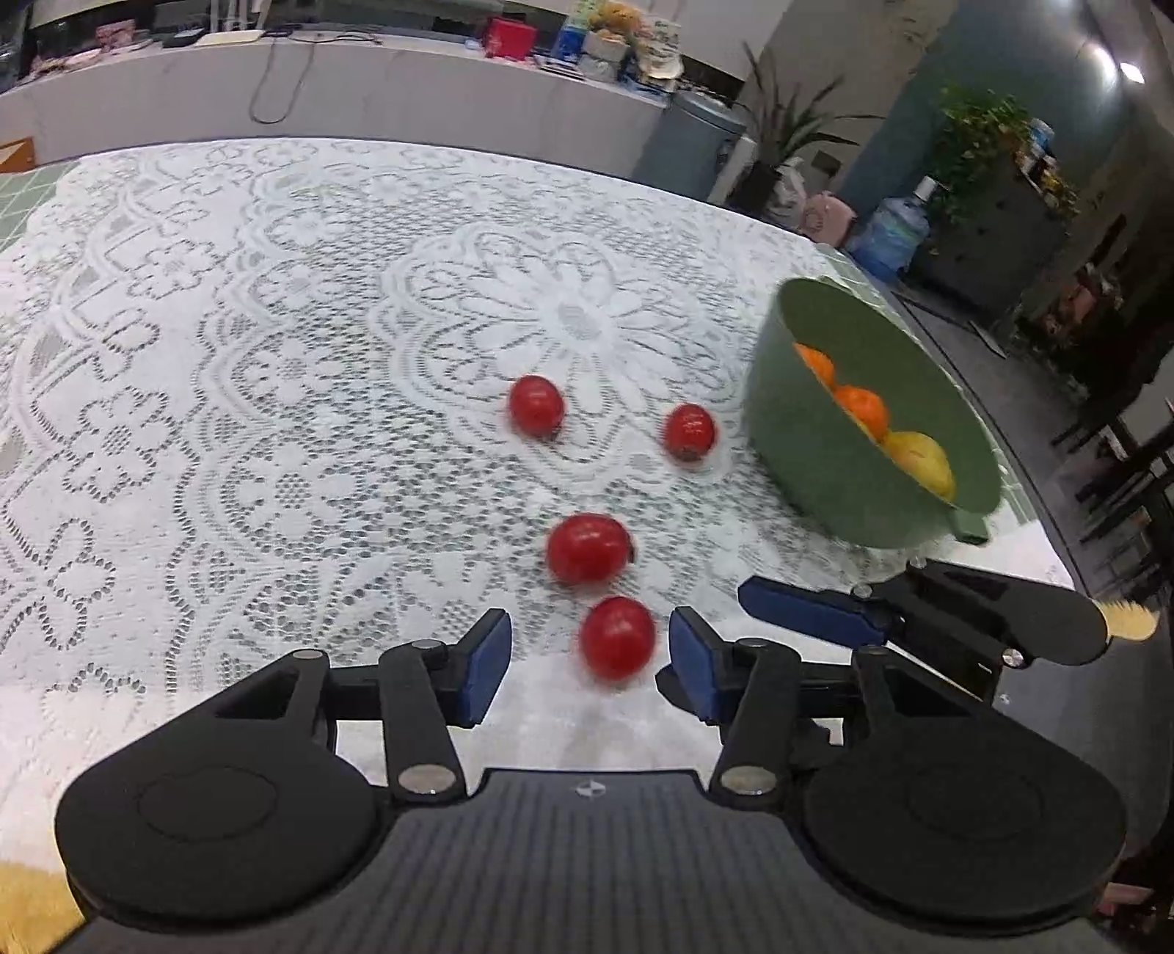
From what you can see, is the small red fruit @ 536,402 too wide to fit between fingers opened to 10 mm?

Yes.

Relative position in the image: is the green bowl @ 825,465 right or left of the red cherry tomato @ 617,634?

Right.

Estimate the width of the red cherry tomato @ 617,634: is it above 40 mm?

No.

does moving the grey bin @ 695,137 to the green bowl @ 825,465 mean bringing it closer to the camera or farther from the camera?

Closer.

